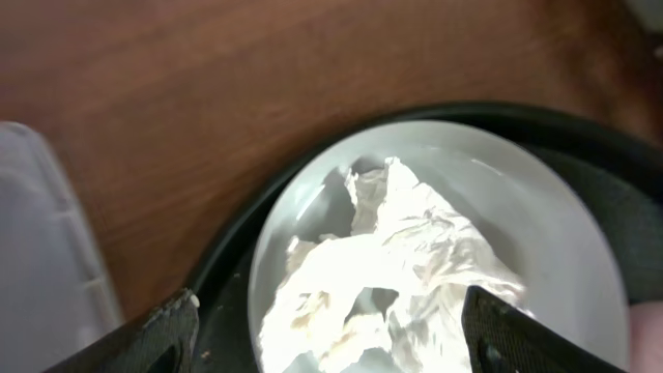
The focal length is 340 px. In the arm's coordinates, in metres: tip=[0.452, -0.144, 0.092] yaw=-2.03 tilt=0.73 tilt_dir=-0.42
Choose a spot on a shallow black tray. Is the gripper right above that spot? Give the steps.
Shallow black tray: at (611, 167)
Spot straight below the gripper: (334, 295)
Error right in the image ~ 0.169 m
Error up in the image ~ 0.077 m
Image right, in the arm's axes = (cos(yaw), sin(yaw)) = (cos(-2.03), sin(-2.03)) = (-0.443, -0.896)
Image up, in the arm's axes = (-sin(yaw), cos(yaw)) = (0.896, -0.443)
Move = error right * image right + error up * image up = 0.169 * (-0.443, -0.896) + 0.077 * (0.896, -0.443) = (-0.006, -0.186) m
Target = tip + move = (0.452, -0.144) + (-0.006, -0.186) = (0.446, -0.330) m
Distance to move = sqrt((-0.006)**2 + (-0.186)**2) = 0.186 m
Lined up (within 0.02 m)? 0.186 >= 0.02, so no
